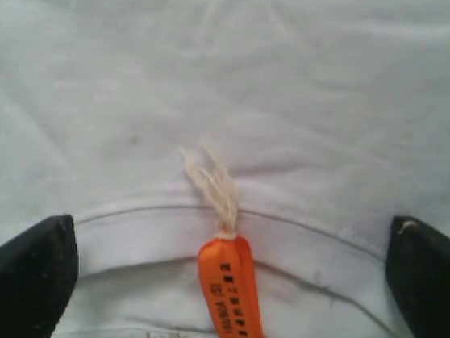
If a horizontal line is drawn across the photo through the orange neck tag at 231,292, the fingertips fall above it.
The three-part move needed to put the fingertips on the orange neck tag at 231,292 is 0.1 inches to the left, 0.6 inches down and 0.2 inches back.
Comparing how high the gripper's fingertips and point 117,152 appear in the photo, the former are lower.
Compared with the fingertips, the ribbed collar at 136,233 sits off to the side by 1.3 inches to the left.
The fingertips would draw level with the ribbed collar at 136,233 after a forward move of 0.6 inches.
